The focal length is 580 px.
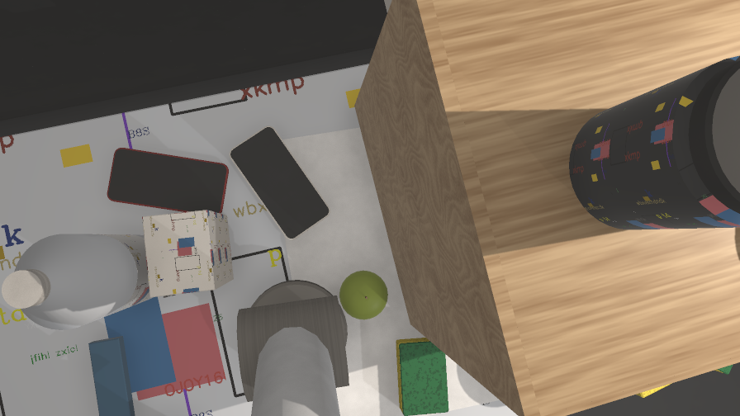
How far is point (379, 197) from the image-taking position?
0.788m

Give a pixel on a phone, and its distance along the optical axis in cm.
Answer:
(279, 182), 78.2 cm

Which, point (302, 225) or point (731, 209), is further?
point (302, 225)

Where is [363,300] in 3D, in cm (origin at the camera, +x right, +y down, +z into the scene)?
(-0.8, 11.6, 73.6)

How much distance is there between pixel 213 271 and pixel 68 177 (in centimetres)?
28.7

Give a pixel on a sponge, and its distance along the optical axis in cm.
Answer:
(421, 377), 76.3 cm

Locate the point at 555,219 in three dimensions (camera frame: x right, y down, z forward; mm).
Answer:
(122, 7, 386)

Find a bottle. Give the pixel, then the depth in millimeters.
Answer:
(78, 278), 506 millimeters

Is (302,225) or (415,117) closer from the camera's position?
(415,117)

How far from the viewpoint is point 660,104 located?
29.3cm

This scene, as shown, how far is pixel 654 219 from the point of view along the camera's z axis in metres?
0.324

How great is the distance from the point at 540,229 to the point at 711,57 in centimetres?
17.2

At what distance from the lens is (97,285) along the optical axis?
1.720 ft

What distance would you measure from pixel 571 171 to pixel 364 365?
0.495 meters

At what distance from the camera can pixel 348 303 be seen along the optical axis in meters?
0.742

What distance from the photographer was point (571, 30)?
15.49 inches

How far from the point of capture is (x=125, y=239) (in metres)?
0.645

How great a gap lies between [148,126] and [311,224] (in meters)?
0.254

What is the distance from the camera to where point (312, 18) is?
1.156 m
